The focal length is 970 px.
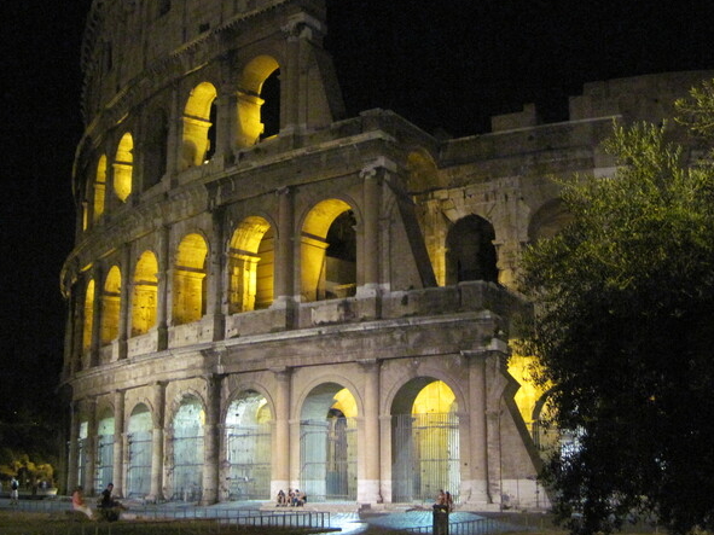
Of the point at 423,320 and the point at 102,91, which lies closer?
the point at 423,320

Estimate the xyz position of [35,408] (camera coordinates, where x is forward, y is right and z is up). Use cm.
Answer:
(4605, -1520, -669)

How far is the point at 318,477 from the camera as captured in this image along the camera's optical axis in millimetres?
22956

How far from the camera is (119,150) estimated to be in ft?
101

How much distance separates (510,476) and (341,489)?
19.0ft

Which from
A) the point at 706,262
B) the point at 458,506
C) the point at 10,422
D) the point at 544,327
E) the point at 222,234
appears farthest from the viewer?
the point at 10,422

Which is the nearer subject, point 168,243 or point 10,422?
point 168,243

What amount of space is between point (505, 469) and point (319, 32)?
1188 cm

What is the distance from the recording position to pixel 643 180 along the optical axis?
10.5 meters

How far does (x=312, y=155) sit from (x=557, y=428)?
1332 cm

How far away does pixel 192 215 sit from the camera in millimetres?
26051

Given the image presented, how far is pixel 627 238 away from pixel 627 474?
240 centimetres

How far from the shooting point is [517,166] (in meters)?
24.1

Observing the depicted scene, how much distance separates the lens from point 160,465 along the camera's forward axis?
1008 inches

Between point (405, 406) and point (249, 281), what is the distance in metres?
5.92

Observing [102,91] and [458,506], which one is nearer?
[458,506]

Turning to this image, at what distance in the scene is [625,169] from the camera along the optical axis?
36.3ft

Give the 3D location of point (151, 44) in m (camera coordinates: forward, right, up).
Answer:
(29.28, -6.21, 6.76)

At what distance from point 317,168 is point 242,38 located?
195 inches

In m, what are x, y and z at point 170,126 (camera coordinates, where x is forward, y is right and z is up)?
(27.55, -5.29, 4.02)

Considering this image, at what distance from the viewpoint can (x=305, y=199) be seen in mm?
23624

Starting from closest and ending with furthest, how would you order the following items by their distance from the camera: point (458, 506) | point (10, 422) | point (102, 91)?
point (458, 506) → point (102, 91) → point (10, 422)

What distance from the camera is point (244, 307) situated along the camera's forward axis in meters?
25.1
